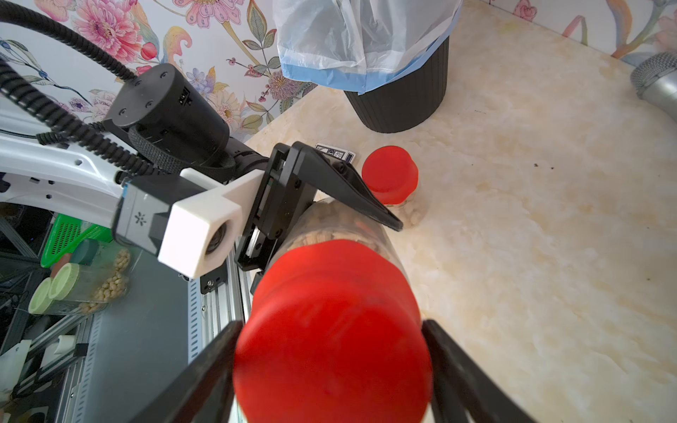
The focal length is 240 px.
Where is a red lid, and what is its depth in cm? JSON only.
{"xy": [389, 169], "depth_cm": 29.9}
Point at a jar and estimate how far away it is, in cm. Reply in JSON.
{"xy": [50, 304], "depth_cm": 57.2}
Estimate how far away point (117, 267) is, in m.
0.674
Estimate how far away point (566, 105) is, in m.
0.358
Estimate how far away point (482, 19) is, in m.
0.493
